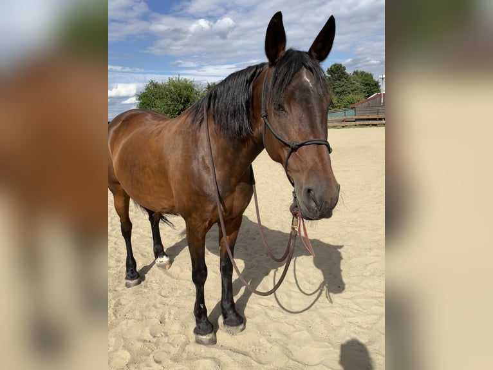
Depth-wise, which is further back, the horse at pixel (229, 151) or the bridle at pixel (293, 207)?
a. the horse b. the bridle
a
